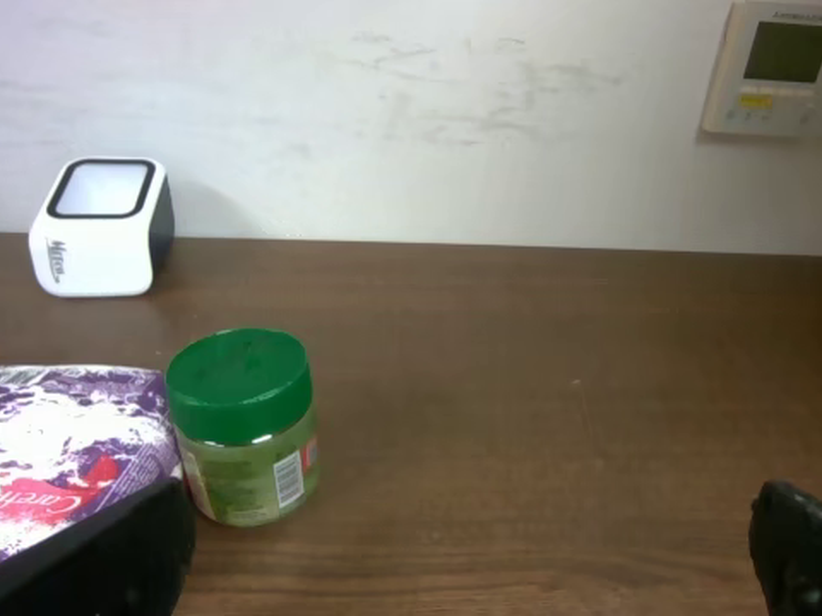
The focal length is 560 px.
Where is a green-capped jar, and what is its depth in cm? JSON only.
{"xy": [240, 373], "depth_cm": 26.5}
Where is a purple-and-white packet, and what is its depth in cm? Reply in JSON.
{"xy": [47, 435], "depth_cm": 25.0}
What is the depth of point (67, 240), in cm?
44.7
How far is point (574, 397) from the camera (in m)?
0.404
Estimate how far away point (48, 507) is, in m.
0.220
